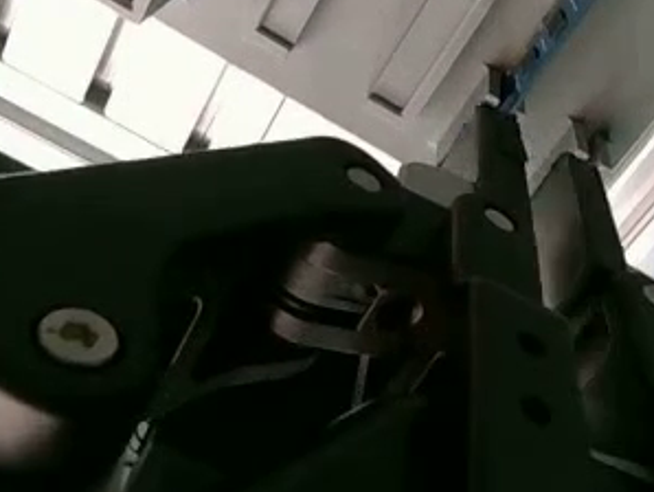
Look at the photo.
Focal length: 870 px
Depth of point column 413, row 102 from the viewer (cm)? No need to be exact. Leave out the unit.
30
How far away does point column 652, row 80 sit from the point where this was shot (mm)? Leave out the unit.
289
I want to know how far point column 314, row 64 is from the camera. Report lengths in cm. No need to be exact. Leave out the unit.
31
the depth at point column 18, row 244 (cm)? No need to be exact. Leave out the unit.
8
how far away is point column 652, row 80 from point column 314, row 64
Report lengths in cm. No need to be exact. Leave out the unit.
12
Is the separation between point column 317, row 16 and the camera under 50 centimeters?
yes
